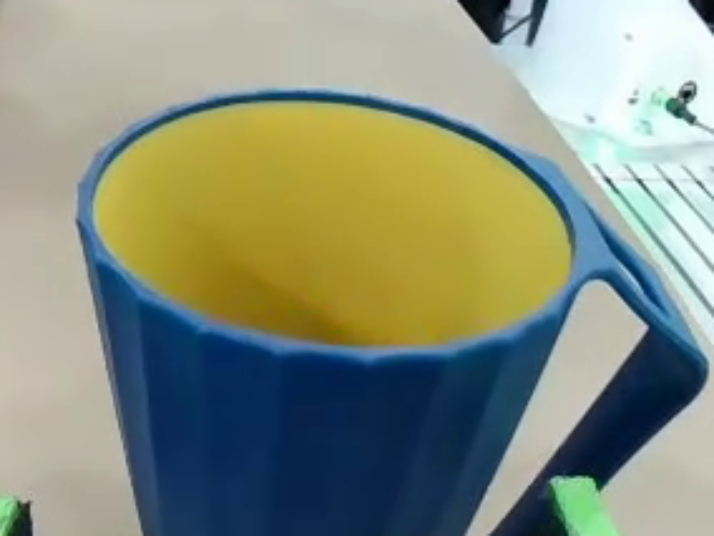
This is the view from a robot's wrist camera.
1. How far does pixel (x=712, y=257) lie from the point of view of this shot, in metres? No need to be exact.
0.64 metres
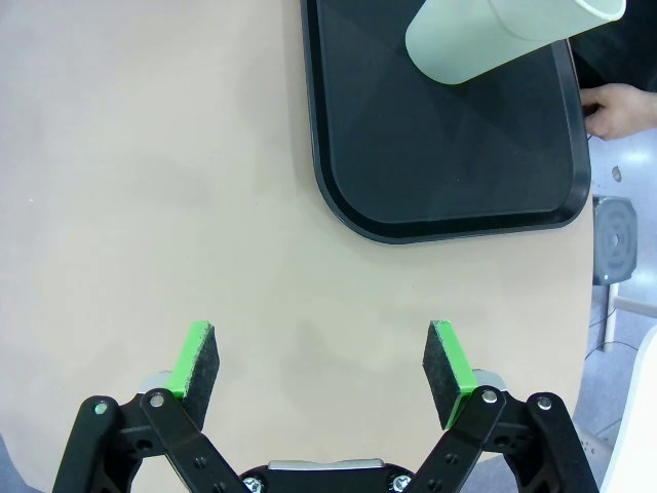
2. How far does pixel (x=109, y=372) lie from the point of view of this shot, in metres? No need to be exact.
0.25 metres
